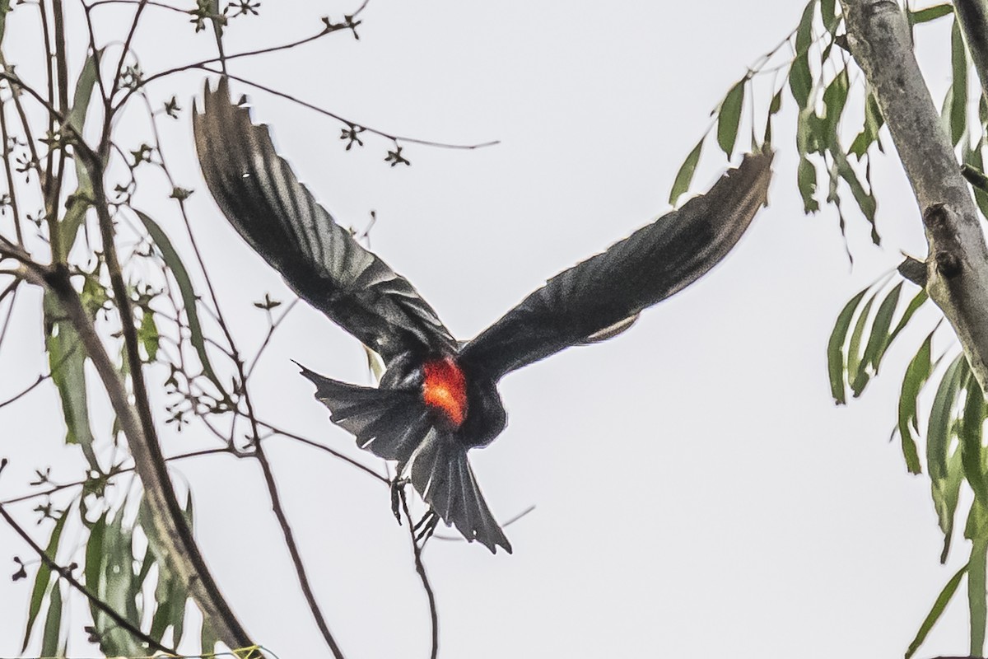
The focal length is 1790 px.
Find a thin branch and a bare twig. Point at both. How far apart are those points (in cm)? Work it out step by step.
Thin branch: pixel (151, 465), depth: about 82.3 cm
Bare twig: pixel (356, 124), depth: about 84.8 cm
Gap in the image plane: about 18.4 cm
Depth gap = 84.8 - 82.3 = 2.5 cm
Distance = sqrt(gap in the image plane^2 + depth gap^2) = sqrt(18.4^2 + 2.5^2) = 18.6 cm
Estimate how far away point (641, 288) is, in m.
0.754
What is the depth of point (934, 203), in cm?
77.9
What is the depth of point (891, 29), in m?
0.816
